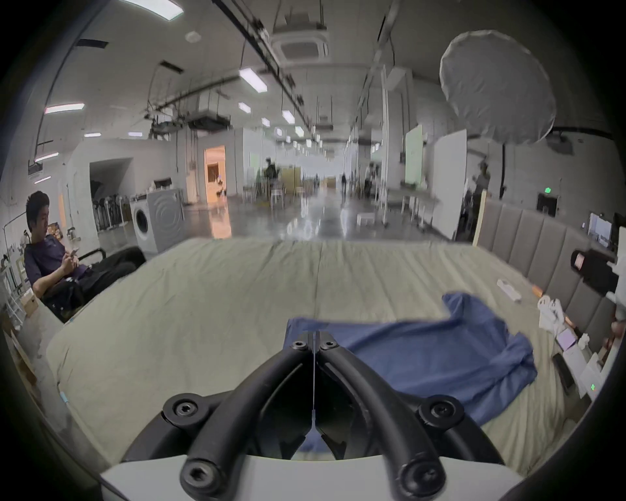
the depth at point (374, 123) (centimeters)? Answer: Close to 578.9 centimeters.
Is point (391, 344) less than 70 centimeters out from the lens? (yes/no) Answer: yes
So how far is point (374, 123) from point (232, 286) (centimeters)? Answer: About 769.6 centimeters.
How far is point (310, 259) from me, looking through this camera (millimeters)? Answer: I'd estimate 774 millimeters.
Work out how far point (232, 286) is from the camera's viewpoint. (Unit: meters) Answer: 0.571 meters or so.
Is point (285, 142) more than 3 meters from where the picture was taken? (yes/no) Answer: yes
